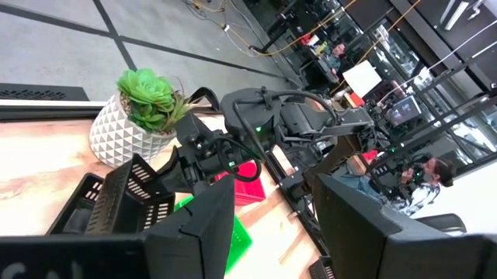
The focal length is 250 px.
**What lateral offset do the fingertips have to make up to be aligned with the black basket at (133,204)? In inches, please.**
left: 8in

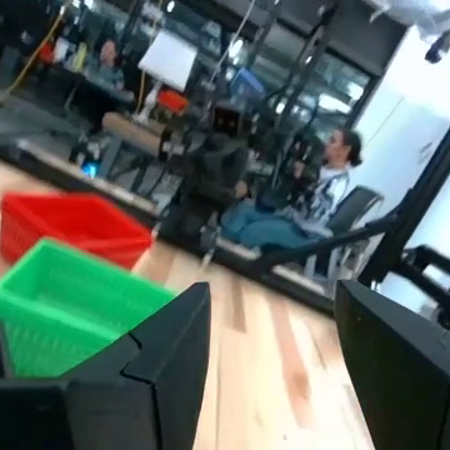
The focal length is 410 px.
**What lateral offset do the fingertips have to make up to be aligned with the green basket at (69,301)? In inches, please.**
left: 7in

